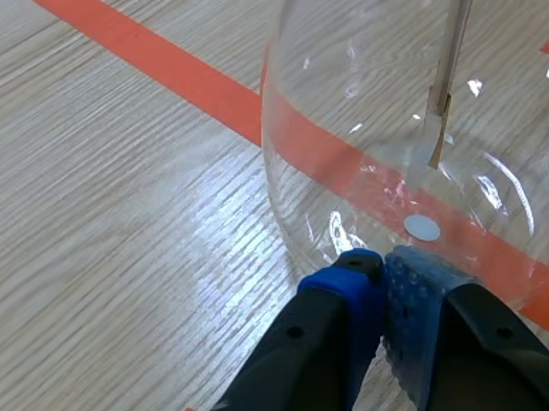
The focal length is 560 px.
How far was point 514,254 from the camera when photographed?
160mm

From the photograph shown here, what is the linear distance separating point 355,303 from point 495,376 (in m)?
0.032

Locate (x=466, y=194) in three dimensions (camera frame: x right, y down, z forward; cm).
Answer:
(6.1, -0.3, 17.2)

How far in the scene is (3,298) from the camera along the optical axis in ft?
0.593

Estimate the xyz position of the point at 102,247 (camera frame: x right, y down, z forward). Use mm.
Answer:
(-55, 14, 188)

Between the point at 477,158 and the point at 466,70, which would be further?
the point at 466,70

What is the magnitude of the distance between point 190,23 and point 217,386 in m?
0.167

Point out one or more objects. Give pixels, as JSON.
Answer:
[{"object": "thin metal rod", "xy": [461, 14]}]

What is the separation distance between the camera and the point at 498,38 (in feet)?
0.729

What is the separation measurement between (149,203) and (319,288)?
106 millimetres

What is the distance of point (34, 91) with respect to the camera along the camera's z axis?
239 mm

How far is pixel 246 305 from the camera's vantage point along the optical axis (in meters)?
0.169

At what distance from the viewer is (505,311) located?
0.297ft

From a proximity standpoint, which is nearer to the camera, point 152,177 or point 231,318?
point 231,318

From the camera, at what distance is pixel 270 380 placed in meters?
0.077

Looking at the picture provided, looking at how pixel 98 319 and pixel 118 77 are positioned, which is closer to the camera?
pixel 98 319

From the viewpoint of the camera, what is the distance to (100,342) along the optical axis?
0.167 meters

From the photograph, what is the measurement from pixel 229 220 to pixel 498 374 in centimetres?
12.2
